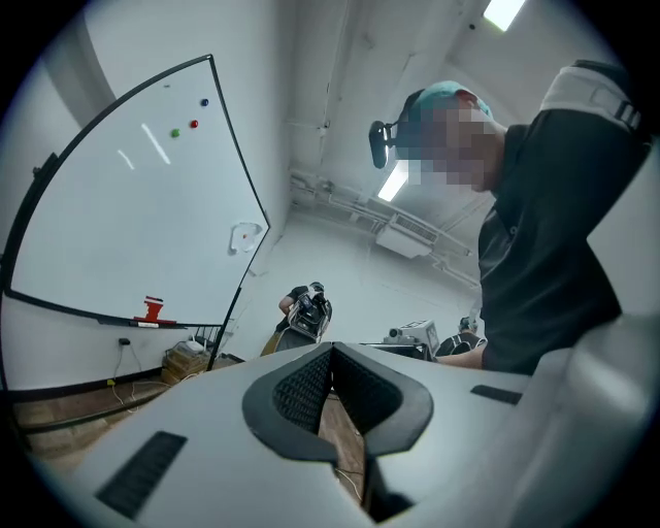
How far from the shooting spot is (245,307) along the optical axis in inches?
89.80

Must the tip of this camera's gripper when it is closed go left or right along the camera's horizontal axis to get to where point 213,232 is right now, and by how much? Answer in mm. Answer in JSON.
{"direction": "left", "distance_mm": 615}

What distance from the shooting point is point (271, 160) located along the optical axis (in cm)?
160.4

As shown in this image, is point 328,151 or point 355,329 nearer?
point 328,151

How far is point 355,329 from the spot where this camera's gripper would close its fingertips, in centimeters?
256.0

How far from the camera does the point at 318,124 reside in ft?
4.504

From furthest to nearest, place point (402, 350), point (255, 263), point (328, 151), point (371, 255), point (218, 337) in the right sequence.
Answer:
point (371, 255) > point (255, 263) > point (328, 151) > point (218, 337) > point (402, 350)

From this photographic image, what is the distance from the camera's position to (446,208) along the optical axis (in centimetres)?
198.6

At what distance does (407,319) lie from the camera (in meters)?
2.653

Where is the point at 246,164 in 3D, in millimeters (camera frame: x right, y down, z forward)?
(-798, -958, 1244)

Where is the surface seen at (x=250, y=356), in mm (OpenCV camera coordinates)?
(-1235, 1427, 2046)

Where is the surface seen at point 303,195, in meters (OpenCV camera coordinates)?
(-0.477, -1.240, 2.655)

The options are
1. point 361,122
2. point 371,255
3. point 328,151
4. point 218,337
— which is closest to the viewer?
point 218,337

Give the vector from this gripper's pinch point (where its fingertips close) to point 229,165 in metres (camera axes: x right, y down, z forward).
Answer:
(-0.503, -0.539, 0.503)

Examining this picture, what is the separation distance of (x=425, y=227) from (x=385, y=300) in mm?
1451

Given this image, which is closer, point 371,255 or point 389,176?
point 389,176

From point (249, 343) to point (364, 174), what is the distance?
3.048 m

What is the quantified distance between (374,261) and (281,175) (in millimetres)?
2186

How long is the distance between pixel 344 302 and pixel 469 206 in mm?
2460

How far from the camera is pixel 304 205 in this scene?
2.958 m

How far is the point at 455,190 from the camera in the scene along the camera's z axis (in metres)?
1.665

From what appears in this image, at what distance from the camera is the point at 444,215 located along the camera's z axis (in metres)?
2.090

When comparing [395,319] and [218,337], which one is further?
[395,319]

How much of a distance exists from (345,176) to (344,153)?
38.4 centimetres

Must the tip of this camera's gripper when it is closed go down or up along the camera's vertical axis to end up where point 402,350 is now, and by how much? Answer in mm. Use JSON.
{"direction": "down", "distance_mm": 89}

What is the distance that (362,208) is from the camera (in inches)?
102.47

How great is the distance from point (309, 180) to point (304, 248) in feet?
3.763
